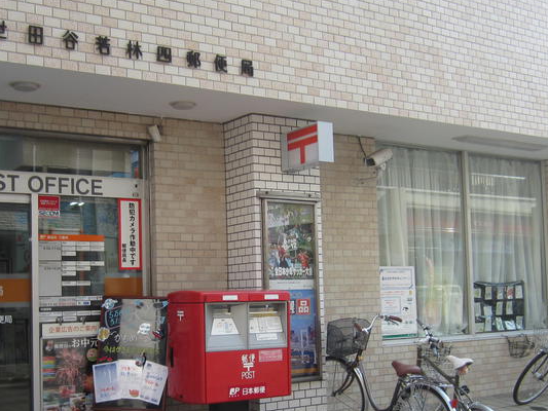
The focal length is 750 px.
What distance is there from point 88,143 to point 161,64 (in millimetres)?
1495

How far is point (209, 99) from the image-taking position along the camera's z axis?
7.37 metres

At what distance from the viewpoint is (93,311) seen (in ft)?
24.6

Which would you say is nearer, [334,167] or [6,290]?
[6,290]

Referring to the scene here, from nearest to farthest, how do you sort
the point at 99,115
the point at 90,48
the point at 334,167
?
the point at 90,48, the point at 99,115, the point at 334,167

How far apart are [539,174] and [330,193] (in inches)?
172

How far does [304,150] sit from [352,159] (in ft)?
5.78

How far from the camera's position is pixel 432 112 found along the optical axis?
886 cm

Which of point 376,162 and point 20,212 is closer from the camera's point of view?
point 20,212

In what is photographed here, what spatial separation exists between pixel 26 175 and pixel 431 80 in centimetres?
467

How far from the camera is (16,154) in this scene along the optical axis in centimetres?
731

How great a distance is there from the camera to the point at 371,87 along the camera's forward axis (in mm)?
8290

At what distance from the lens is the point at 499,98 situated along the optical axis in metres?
9.57

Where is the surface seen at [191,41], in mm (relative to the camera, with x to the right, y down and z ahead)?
(-760, -1504, 6997)

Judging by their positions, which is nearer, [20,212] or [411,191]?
[20,212]

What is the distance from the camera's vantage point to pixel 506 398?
33.6 feet

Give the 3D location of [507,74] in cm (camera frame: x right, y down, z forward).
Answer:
(294, -165, 974)

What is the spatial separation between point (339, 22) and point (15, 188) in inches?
148

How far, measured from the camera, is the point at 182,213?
7958 mm

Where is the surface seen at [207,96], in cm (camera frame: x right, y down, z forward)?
(-64, -104, 725)

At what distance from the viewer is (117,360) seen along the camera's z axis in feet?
23.5

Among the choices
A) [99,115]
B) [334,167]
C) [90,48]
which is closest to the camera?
[90,48]

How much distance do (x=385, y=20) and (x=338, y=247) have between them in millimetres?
2651
